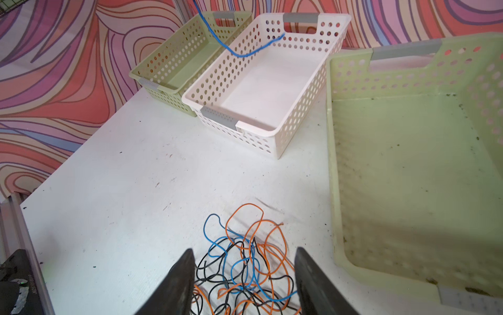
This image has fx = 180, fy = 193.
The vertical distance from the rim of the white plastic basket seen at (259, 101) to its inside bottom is 3.1 inches.
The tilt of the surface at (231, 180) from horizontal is 0 degrees.
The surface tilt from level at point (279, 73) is 3 degrees.
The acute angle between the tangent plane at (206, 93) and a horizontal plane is 87 degrees.
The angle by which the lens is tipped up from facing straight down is 34 degrees.
